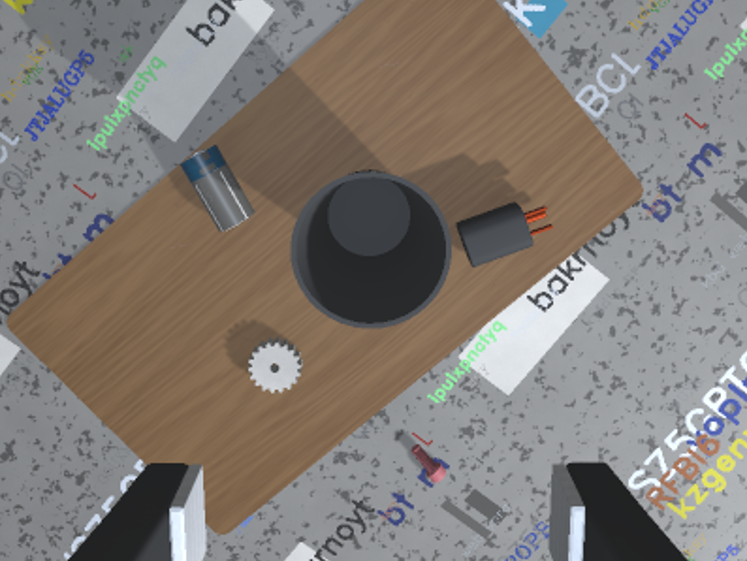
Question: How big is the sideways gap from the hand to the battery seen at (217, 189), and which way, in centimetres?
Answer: Left 9.9 centimetres

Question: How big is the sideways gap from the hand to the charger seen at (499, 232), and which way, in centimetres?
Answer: Right 7.7 centimetres

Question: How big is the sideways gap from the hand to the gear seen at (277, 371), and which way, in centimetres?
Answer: Left 6.7 centimetres

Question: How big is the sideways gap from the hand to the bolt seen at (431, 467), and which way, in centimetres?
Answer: Right 3.8 centimetres

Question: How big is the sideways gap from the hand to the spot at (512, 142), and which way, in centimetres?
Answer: Right 8.8 centimetres

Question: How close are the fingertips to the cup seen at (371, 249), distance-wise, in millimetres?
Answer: 368 millimetres

